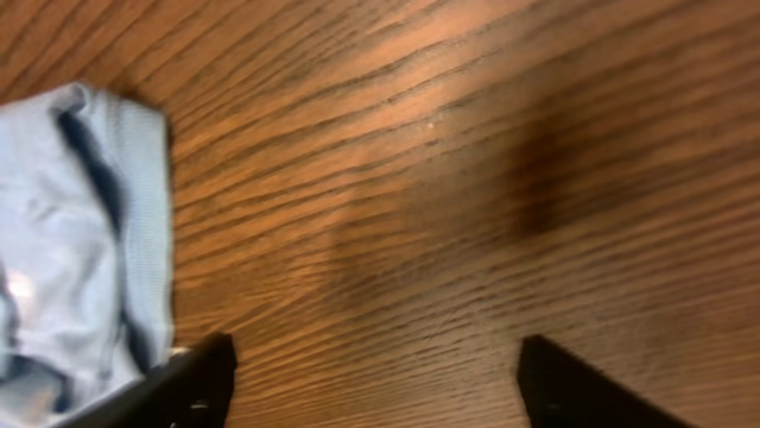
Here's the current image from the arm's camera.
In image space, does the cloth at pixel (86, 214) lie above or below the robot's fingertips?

above

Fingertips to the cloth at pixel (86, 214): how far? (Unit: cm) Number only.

14.9

